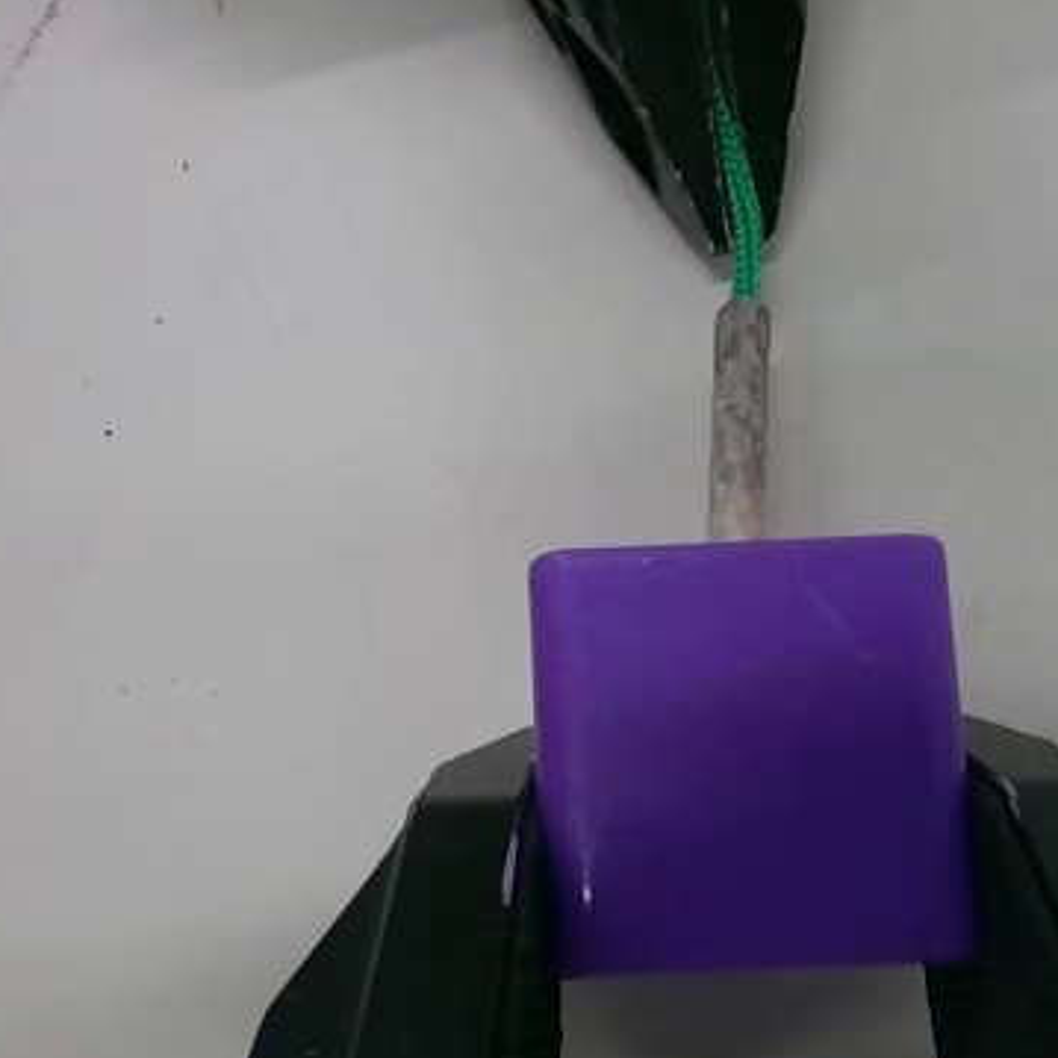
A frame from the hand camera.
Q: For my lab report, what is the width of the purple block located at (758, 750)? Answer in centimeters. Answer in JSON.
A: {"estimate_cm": 3}
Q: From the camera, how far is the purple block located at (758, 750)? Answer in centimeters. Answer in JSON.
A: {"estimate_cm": 8}
